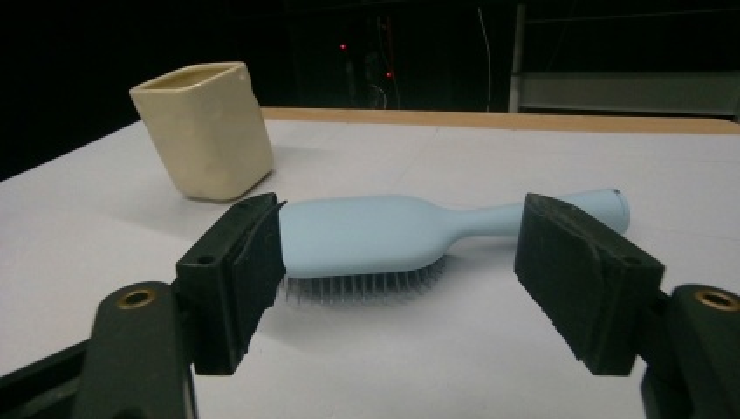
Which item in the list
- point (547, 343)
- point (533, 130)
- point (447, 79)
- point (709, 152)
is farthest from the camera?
point (447, 79)

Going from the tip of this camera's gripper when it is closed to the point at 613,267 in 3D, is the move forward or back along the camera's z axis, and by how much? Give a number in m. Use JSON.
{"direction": "back", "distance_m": 0.044}

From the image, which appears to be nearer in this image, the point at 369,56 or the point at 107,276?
the point at 107,276

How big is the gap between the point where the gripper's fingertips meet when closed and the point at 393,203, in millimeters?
123

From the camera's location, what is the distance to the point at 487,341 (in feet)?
0.625

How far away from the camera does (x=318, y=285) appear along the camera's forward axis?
0.241 m

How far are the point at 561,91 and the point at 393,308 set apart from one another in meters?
1.515

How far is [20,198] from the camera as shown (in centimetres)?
42.5

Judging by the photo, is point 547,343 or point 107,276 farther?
point 107,276

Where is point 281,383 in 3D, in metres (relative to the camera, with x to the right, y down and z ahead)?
(-0.043, 0.086, 0.187)

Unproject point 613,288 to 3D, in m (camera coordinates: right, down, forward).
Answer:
(0.044, 0.015, 0.069)

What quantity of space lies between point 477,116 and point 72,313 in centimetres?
44.9

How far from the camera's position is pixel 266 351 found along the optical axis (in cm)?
20.4

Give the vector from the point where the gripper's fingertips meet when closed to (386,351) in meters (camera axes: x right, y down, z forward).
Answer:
(0.000, 0.066, 0.081)

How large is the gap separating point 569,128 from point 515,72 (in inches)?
47.04

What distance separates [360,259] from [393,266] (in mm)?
18

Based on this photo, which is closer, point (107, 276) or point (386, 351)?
point (386, 351)

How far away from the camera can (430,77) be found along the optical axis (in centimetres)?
169.5

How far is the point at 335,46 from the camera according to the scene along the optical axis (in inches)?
62.47

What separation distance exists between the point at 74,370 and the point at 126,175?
447 mm

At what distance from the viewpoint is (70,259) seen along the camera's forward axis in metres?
0.307

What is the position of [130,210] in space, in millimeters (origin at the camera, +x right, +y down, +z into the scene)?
(-232, 1, 366)

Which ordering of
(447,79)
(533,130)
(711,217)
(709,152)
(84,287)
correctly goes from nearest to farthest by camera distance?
(711,217) < (84,287) < (709,152) < (533,130) < (447,79)

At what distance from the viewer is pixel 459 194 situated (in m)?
0.304

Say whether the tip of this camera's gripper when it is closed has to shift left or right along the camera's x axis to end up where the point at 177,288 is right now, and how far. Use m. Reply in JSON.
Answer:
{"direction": "left", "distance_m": 0.044}

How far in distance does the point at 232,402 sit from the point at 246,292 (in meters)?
0.136

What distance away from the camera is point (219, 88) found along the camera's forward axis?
0.307 meters
